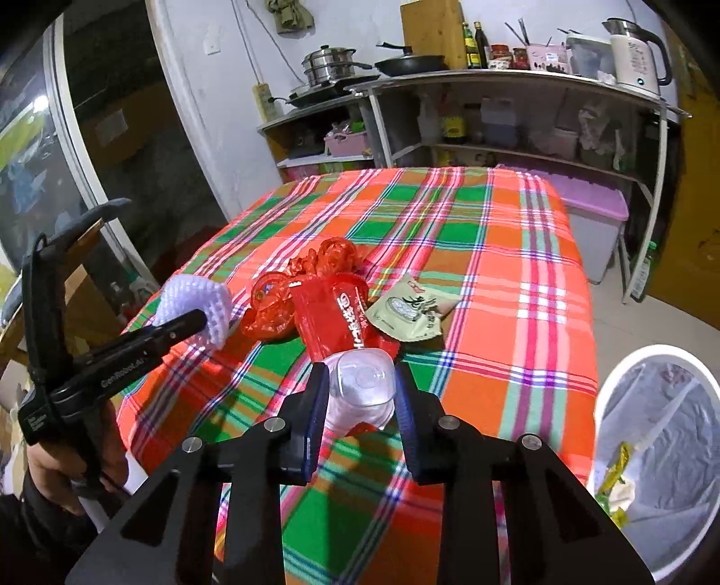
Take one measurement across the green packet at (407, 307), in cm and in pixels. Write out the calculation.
True size ≈ 5.1 cm
Opposite edges: (382, 295), (441, 324)
Size in the image = √((441 - 382)² + (324 - 295)²) = 66 px
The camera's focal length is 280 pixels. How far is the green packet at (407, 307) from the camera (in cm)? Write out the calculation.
Depth = focal length · true size / size in the image = 280 · 5.1 / 66 = 21.6 cm
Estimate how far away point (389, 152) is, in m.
0.977
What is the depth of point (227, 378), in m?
0.222
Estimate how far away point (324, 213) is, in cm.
41.6
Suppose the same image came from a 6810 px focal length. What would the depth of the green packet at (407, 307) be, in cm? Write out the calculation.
Depth = focal length · true size / size in the image = 6810 · 5.1 / 66 = 526.2 cm
